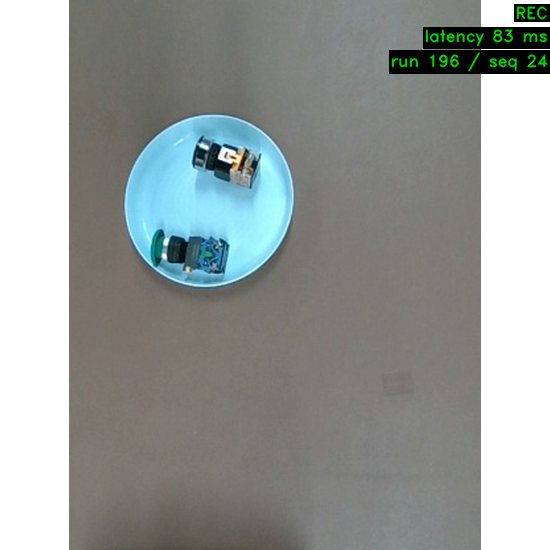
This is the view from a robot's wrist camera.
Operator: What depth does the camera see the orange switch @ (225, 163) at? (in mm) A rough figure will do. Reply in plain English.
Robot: 528mm or so.
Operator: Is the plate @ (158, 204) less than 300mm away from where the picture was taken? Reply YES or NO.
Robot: NO
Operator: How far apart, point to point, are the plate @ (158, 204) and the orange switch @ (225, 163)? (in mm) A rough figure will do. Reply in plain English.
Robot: About 94mm apart.
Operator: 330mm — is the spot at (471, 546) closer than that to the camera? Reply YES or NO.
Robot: NO
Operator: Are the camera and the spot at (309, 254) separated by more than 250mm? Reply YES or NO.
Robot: YES
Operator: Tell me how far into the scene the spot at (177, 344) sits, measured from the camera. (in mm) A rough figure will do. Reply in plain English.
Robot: The camera is 550mm from the spot at (177, 344).
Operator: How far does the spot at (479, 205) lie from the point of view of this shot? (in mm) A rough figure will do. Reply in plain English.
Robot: The depth is 532mm.
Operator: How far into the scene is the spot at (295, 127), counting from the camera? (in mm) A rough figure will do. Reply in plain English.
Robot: Maybe 563mm.
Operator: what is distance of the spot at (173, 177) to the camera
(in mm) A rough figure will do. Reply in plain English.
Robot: Its depth is about 569mm.
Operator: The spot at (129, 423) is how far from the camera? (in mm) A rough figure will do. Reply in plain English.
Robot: About 546mm.
